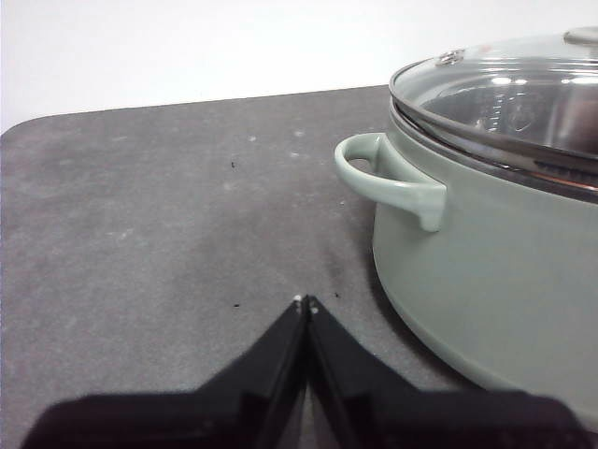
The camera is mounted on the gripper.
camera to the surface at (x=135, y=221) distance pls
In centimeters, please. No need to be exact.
approximately 41 cm
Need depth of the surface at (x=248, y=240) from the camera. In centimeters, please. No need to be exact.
approximately 37 cm
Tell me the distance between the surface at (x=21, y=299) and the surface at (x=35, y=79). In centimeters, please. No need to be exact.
approximately 52 cm
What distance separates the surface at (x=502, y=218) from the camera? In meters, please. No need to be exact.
approximately 0.17 m
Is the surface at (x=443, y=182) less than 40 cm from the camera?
yes
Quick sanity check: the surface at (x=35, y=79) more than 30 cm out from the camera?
yes
